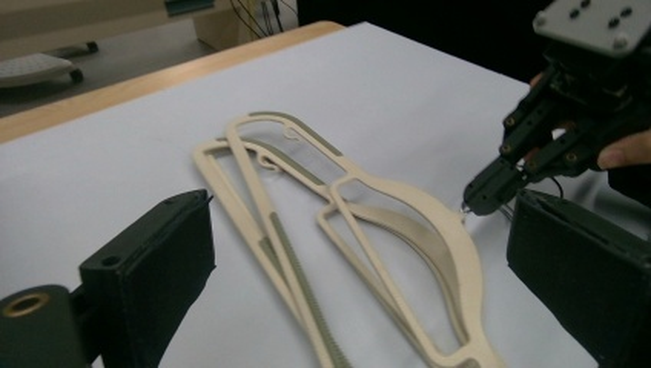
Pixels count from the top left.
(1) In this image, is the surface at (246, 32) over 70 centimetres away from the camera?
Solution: yes
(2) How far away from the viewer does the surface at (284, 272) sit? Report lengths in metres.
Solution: Estimated at 0.248 metres.
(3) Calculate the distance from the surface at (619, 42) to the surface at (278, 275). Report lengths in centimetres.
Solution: Just about 24.5 centimetres.
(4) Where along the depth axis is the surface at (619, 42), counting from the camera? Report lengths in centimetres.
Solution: Close to 17.3 centimetres.
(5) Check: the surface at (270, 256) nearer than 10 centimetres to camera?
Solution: no
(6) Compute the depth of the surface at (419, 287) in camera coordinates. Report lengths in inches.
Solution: That's 9.6 inches.
